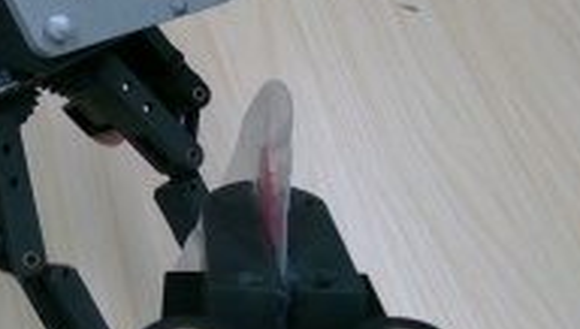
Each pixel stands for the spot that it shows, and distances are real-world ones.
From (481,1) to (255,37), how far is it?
7.39 inches

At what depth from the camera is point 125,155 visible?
1.255 feet

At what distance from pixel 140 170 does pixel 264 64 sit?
4.69 inches

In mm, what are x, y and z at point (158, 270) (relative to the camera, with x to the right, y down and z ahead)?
(-72, 58, 351)

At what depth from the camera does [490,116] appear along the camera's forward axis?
1.545ft

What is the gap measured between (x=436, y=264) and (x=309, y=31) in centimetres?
18.4

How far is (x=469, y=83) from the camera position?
483 mm

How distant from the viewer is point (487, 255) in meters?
0.41

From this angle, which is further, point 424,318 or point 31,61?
point 424,318

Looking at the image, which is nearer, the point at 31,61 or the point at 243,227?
the point at 243,227

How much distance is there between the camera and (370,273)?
0.39 metres

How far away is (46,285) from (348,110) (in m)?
0.29

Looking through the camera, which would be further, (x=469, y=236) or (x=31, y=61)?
(x=469, y=236)

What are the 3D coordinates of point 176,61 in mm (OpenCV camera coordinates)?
(-40, -36, 228)

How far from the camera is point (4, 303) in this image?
32.1 cm

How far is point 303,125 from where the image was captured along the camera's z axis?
42.8 cm

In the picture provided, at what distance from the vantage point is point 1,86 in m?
0.18
